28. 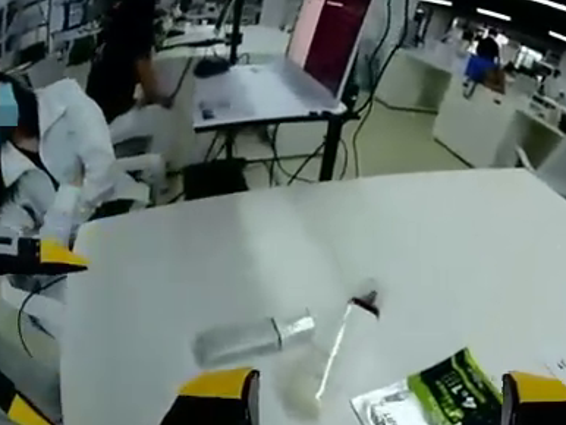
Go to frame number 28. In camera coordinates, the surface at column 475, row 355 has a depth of 29.0 cm.
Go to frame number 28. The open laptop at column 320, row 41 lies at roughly 55.3 cm from the camera.
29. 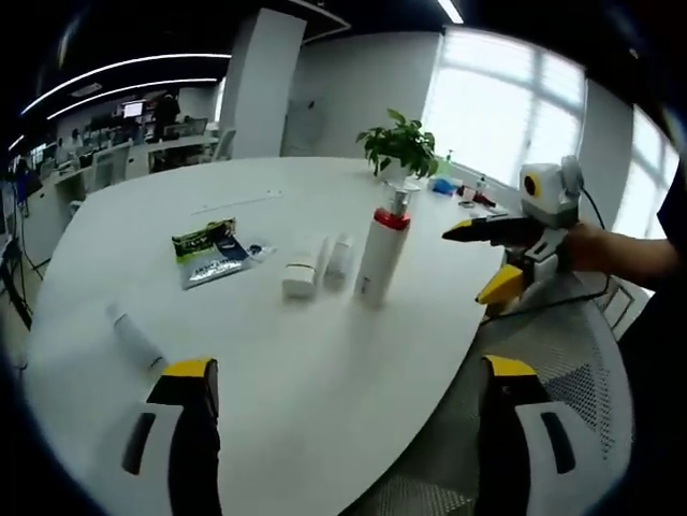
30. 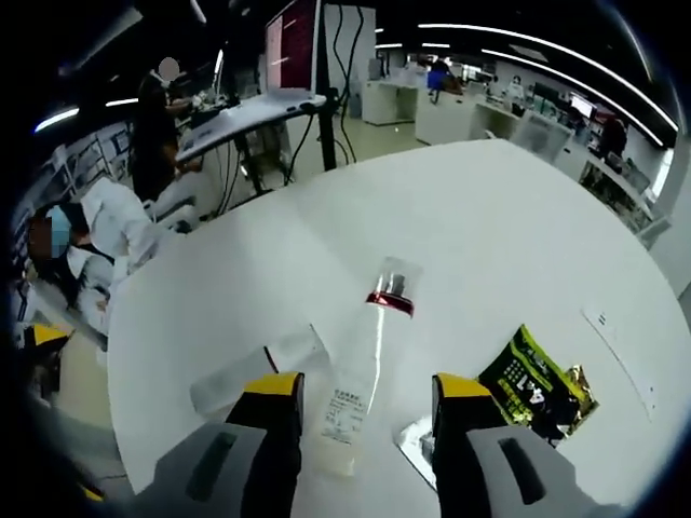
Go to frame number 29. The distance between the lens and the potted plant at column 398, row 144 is 88.6 cm.
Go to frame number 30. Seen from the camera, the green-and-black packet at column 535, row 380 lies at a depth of 14.2 cm.
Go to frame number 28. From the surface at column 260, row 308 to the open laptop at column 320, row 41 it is 50.3 cm.
